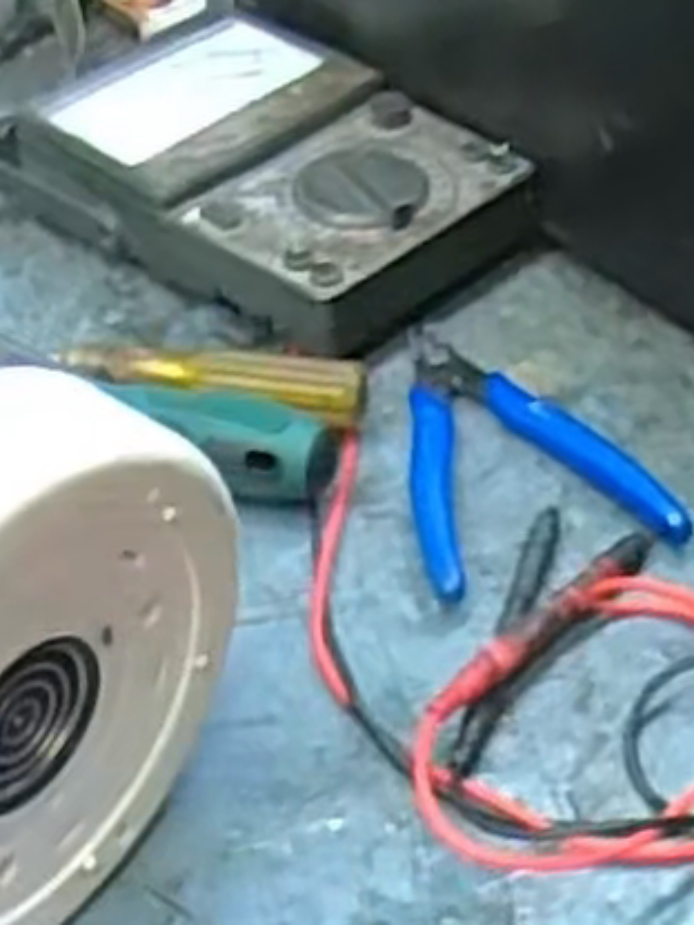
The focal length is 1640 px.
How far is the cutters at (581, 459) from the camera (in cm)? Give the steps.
Edge pixels: (411, 516), (691, 516)
Real size: about 9.0 cm
Size in pixels = 691 - 411 = 280 px
Distance = focal length * real size / size in pixels = 1640 * 9.0 / 280 = 52.7 cm
